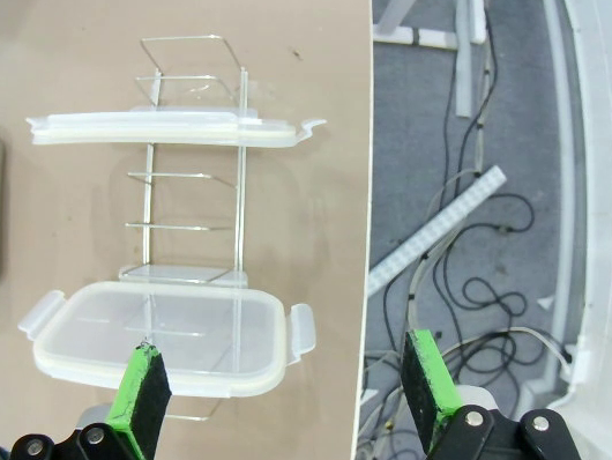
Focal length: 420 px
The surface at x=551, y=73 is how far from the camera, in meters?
1.294 m
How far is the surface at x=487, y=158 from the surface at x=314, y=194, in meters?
1.109 m
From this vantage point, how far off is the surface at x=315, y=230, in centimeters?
39.3 cm
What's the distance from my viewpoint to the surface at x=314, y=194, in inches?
15.4 in
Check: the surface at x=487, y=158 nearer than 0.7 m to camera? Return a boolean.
False
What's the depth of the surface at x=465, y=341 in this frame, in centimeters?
132.6 cm
